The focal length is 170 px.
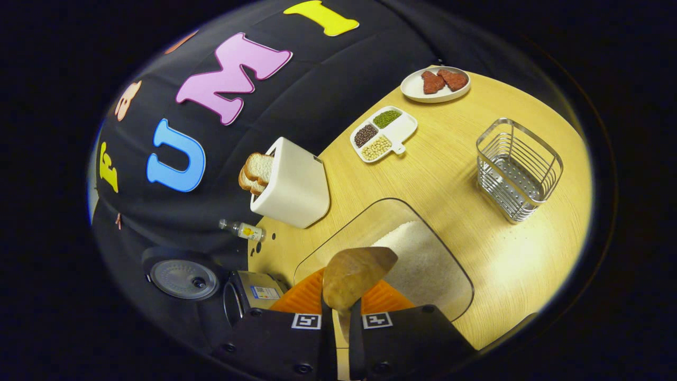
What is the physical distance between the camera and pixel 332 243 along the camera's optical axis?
1.120 feet

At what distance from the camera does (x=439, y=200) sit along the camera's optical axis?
223mm

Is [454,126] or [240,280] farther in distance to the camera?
[240,280]

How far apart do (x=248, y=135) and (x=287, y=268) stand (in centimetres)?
50.9

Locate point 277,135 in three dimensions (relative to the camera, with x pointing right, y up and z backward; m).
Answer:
(-0.220, 0.238, -0.546)

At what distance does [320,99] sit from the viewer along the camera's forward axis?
0.503m

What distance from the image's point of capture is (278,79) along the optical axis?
16.00 inches

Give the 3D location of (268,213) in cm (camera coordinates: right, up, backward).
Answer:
(-15.4, -4.8, -35.0)

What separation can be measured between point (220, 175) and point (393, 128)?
0.639m

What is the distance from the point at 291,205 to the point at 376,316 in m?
0.307

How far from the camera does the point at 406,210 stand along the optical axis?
257 millimetres

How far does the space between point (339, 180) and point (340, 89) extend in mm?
391

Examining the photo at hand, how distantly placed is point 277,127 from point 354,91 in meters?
0.315

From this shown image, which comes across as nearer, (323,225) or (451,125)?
(451,125)

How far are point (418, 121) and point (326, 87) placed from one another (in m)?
0.364

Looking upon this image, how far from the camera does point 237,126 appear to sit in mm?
465

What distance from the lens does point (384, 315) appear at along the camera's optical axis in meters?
0.063

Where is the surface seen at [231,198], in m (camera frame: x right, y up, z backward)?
(-0.467, -0.018, -0.631)

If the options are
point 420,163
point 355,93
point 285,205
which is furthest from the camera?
point 355,93

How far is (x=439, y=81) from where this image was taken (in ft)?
0.901

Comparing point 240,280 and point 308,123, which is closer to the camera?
point 240,280

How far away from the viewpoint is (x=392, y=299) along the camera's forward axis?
0.271ft

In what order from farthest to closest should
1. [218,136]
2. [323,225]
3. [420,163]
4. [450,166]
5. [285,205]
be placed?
1. [218,136]
2. [323,225]
3. [285,205]
4. [420,163]
5. [450,166]
